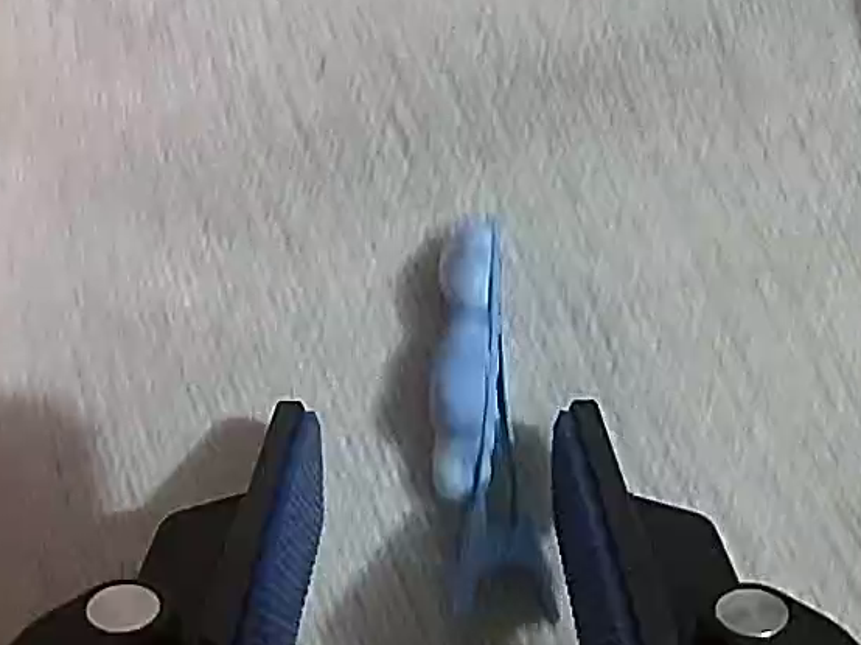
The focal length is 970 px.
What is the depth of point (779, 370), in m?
0.128
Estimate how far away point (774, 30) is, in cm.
14.0
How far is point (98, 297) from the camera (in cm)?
13.8
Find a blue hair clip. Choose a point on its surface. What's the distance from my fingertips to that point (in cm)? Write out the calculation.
Where the fingertips would meet: at (444, 457), depth: about 12.9 cm
Blue hair clip: at (471, 417), depth: about 12.2 cm
Forward = object depth - fingertip depth = 12.2 - 12.9 = -0.7 cm
Right of the fingertips: about 0.4 cm
Down from the fingertips: about -0.7 cm
Total distance = sqrt(forward^2 + right^2 + down^2) = sqrt((-0.7)^2 + 0.4^2 + (-0.7)^2) = 1.1 cm
